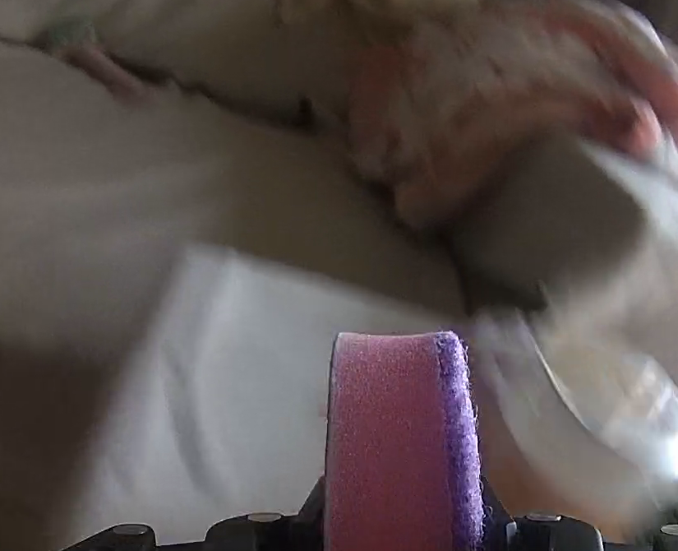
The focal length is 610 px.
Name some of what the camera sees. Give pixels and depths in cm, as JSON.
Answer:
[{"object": "table", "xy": [232, 391], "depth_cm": 27.7}]

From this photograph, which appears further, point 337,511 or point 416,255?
point 416,255

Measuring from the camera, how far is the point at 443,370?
0.382ft

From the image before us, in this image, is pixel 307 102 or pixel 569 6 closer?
pixel 569 6

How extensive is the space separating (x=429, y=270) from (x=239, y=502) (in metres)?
0.436

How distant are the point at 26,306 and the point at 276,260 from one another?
0.217m

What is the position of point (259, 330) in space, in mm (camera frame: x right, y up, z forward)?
(-42, -28, 322)

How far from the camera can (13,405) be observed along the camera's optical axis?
397 millimetres

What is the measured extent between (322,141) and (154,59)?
288 millimetres

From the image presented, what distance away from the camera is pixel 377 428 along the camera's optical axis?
0.354ft

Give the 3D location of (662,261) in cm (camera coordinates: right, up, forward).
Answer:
(21.7, 1.3, 37.5)

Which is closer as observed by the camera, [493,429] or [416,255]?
[493,429]

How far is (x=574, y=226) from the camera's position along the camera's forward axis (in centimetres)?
45.6

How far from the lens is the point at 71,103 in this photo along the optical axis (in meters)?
0.659

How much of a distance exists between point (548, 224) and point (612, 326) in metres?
0.137

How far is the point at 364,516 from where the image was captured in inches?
3.85

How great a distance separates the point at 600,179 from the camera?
0.456 m

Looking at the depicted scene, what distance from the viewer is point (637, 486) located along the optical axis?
0.183m
